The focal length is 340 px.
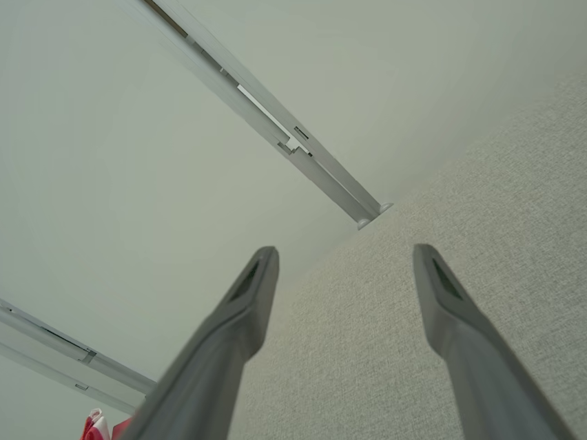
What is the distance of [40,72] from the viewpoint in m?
0.752

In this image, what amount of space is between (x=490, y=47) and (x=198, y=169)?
637 millimetres

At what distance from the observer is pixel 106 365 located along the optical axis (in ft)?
3.942

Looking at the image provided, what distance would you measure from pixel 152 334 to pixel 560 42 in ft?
4.183

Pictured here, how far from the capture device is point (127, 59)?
2.325 feet

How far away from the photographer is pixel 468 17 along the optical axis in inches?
21.92

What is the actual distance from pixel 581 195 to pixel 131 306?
112.3 cm

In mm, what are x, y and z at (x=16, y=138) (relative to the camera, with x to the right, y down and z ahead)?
(-628, -186, 837)

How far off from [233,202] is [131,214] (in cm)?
26.8

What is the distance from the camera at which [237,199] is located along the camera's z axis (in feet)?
2.708

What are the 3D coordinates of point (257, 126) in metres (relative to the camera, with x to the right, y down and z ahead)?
(-0.072, -0.195, 0.728)

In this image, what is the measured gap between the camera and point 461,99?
623 millimetres

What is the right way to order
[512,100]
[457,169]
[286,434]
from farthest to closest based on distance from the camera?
[512,100], [457,169], [286,434]

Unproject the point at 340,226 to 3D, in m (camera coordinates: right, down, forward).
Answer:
(0.118, 0.017, 0.821)

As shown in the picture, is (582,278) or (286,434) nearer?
(582,278)

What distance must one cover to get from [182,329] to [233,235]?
1.348ft

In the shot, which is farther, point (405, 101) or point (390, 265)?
point (405, 101)

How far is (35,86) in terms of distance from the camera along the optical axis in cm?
76.8

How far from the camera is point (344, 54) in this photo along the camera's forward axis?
623 mm

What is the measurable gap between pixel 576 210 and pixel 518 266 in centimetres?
5.6

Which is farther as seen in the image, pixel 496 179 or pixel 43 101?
pixel 43 101

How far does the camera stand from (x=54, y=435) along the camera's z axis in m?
1.008

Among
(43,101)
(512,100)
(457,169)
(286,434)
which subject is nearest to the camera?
(286,434)
